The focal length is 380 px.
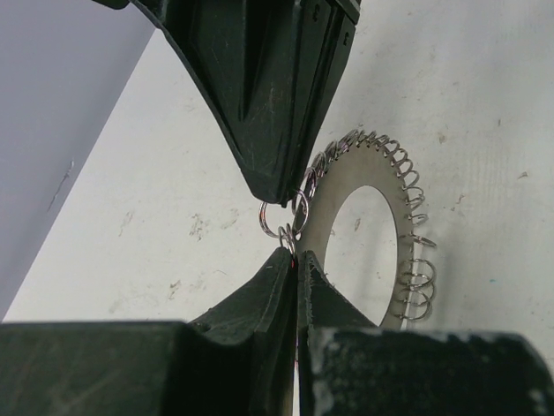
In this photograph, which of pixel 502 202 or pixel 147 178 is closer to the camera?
pixel 502 202

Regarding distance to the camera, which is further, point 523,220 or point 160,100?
point 160,100

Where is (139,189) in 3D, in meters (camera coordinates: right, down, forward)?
(-0.184, -0.025, 0.535)

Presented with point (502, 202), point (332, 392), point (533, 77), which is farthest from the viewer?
point (533, 77)

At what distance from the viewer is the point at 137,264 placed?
46.1 cm

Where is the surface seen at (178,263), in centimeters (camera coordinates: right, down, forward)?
(-10.4, 6.0, 41.8)

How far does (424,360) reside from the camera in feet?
0.098

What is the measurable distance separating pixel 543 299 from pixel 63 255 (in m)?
0.594

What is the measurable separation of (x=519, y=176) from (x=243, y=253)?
241 millimetres

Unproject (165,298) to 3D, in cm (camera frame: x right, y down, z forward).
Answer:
(-11.5, 9.3, 40.5)

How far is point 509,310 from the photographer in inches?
8.57

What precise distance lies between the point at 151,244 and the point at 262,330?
1.372 feet

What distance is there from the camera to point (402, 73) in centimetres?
35.0

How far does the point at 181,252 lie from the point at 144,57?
490 millimetres

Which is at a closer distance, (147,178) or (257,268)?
(257,268)

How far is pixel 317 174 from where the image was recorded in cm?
16.1

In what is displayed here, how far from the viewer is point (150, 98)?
64.9 centimetres

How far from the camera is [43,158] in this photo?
2.214ft

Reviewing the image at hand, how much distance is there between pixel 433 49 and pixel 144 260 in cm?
38.0

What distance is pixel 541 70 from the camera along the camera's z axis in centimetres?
27.2

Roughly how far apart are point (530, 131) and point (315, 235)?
0.203m

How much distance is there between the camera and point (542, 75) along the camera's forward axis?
26.9 centimetres

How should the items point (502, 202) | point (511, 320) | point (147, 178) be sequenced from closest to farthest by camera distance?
point (511, 320) → point (502, 202) → point (147, 178)
